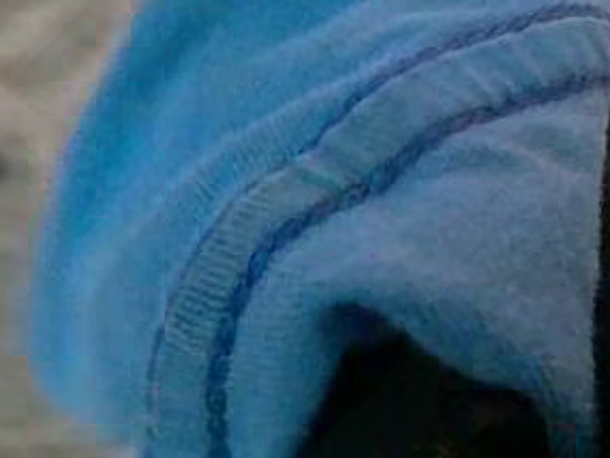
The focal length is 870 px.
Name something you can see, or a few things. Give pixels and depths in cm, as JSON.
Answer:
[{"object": "blue cloth", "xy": [330, 157], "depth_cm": 6.9}]

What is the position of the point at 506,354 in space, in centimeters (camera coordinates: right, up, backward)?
(1.3, -0.8, -5.7)

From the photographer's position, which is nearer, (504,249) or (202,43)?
(504,249)

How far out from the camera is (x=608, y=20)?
0.084 meters

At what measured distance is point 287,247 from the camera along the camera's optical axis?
6.8 centimetres

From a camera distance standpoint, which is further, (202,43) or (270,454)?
(202,43)

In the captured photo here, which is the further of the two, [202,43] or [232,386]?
[202,43]

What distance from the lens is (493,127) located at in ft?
0.230

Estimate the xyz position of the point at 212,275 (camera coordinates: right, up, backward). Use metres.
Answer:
(-0.007, -0.003, -0.070)

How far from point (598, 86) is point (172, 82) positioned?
46 millimetres

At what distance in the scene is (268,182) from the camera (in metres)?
0.070

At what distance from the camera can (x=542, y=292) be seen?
2.35 inches

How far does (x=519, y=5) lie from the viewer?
0.080 m

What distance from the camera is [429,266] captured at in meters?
0.060

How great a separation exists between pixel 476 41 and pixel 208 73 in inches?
1.22

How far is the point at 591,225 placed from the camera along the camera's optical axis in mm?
65

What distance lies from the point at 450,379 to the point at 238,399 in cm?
1.8
